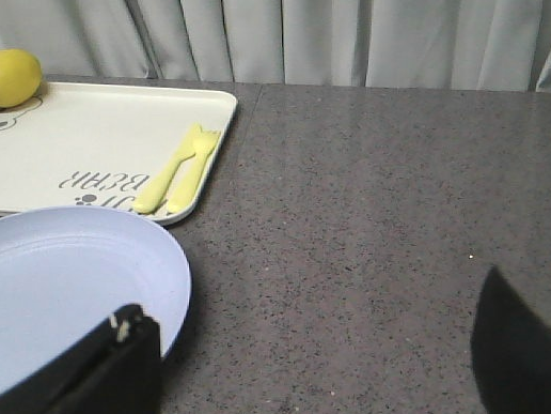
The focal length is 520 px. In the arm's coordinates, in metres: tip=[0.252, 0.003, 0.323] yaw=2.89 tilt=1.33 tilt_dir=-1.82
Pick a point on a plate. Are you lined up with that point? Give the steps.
Plate: pixel (47, 272)
Where the gripper would land, going straight down: below the image
Offset right in the image ≈ -0.214 m
Offset up in the image ≈ 0.238 m
Image right, in the arm's axes = (cos(yaw), sin(yaw)) = (cos(2.89), sin(2.89)) = (-0.969, 0.249)
Image up, in the arm's axes = (-sin(yaw), cos(yaw)) = (-0.249, -0.969)
Move = offset right × image right + offset up × image up = -0.214 × (-0.969, 0.249) + 0.238 × (-0.249, -0.969) = (0.148, -0.284) m
Goal = tip + move = (0.252, 0.003) + (0.148, -0.284) = (0.400, -0.281) m
Distance to move = √(0.148² + (-0.284)²) = 0.320 m
Lined up (within 0.02 m)? 0.320 ≥ 0.02, so no
